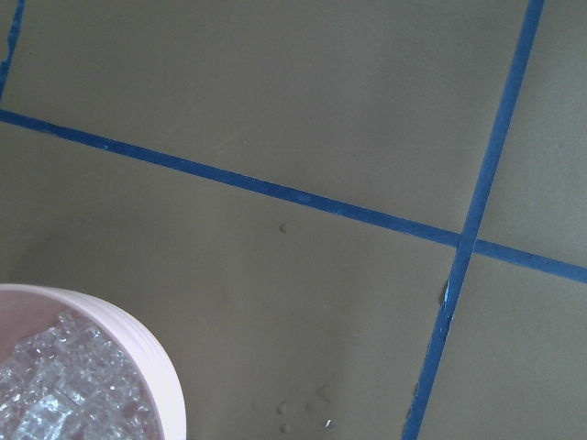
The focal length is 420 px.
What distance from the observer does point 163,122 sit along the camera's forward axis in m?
0.338

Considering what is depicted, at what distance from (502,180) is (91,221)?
317 millimetres

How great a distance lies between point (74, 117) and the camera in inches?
13.81

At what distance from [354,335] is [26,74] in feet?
1.135

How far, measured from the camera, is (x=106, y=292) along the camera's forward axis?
1.121 feet

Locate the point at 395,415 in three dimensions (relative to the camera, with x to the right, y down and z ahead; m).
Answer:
(0.073, 0.142, 0.305)

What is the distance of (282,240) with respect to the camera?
0.321m

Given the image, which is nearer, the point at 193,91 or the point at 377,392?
the point at 377,392

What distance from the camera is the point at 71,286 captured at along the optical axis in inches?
13.66

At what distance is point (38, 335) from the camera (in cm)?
30.9

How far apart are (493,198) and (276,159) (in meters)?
0.159

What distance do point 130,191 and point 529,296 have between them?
0.308 m

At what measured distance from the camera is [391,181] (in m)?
0.310

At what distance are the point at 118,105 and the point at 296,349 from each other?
0.788 ft

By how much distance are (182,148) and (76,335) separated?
0.515ft

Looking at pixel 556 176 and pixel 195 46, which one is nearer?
pixel 556 176

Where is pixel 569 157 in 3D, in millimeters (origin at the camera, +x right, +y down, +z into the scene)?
(190, -43, 292)

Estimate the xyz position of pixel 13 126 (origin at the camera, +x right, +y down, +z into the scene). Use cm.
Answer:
(-23.9, -7.8, 36.0)

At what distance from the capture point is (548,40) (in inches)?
11.66

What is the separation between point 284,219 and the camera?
32.1 centimetres

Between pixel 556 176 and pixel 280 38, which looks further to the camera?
pixel 280 38
